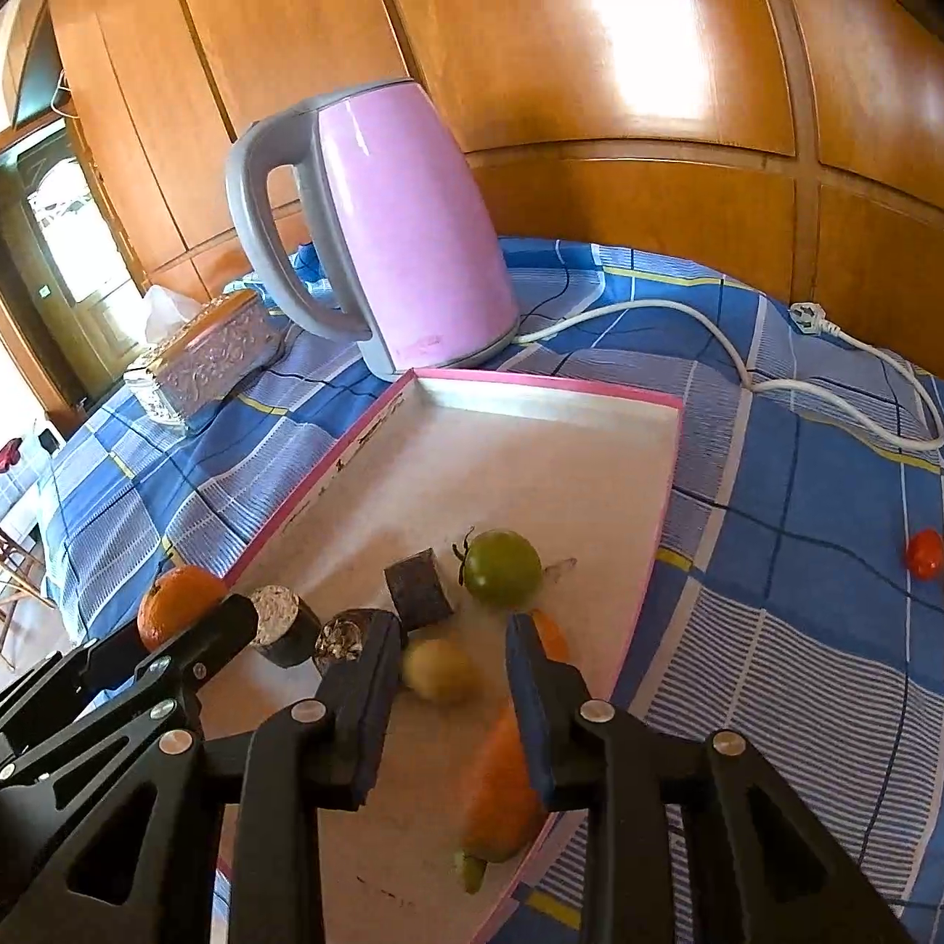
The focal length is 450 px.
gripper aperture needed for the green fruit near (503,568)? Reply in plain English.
Approximately 3.5 cm.
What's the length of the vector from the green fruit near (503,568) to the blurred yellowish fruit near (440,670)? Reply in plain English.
approx 4.9 cm
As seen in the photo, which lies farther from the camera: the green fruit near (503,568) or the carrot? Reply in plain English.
I'd go with the green fruit.
